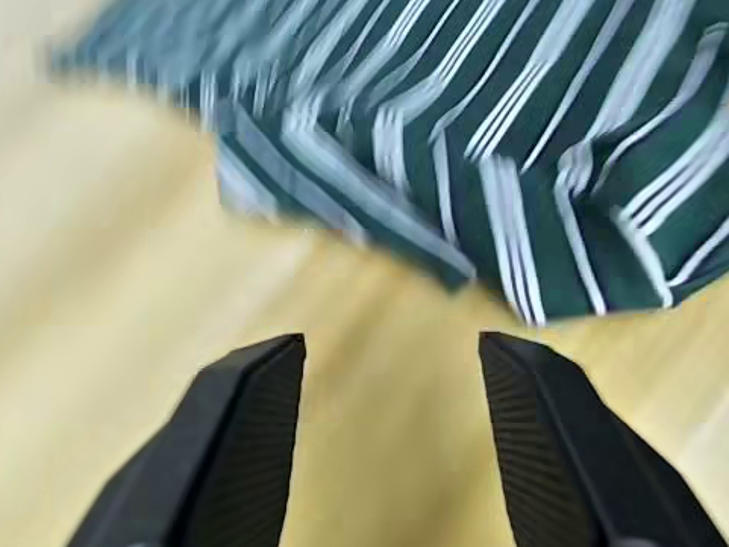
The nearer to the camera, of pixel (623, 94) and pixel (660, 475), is pixel (660, 475).
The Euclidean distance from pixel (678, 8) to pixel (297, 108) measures 15 cm.
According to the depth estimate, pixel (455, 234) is 16 cm from the camera.
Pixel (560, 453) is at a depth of 6 cm.
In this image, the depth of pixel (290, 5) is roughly 27 cm.
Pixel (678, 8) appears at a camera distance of 19 cm.
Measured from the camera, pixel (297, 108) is 22 cm away.
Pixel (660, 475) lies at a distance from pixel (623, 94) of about 16 cm.
